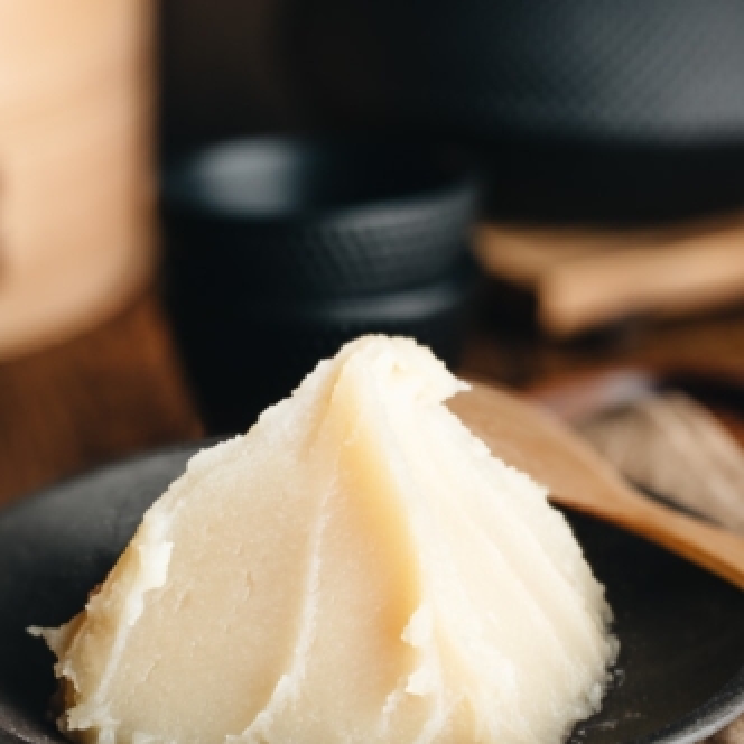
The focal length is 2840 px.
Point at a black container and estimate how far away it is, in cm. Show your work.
Location: (310, 261)
Edge pixels: (169, 308), (476, 202)
Span in the image = √((476 - 169)² + (308 - 202)²) = 325 px
Real span ≈ 8.0 cm
Distance from the camera = focal length × real span / span in the image = 2840 × 8.0 / 325 = 69.9 cm
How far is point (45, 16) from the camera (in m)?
0.782
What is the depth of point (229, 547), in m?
0.537
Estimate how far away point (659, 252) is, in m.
0.811
